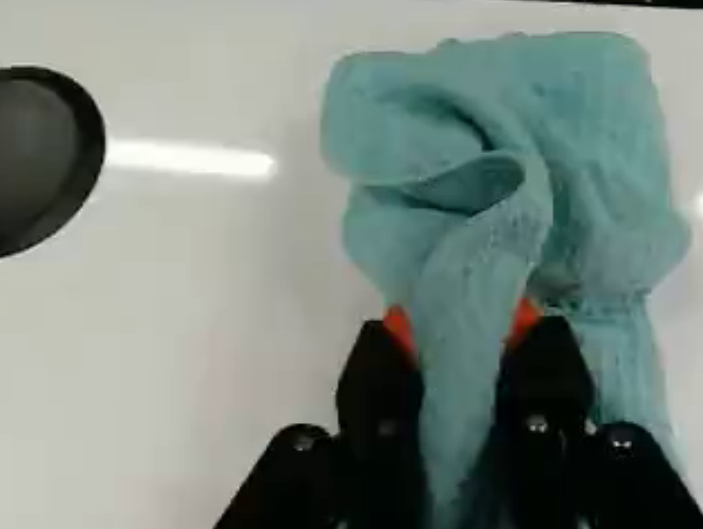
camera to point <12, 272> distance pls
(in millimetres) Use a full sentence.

The distance from the camera to point <12, 272> is 249 millimetres.

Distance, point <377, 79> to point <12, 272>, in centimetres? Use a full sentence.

Measured point to point, point <377, 79> and point <12, 272> are 17.5 centimetres apart.

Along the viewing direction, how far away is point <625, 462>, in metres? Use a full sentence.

The distance from the camera to point <625, 462> is 0.112 metres.

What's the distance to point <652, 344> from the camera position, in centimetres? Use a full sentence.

Point <652, 344> sits 17.1 centimetres from the camera.

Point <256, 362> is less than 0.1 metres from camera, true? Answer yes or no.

No.

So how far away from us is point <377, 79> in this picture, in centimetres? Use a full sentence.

From where the picture was taken, point <377, 79> is about 16.9 centimetres away.

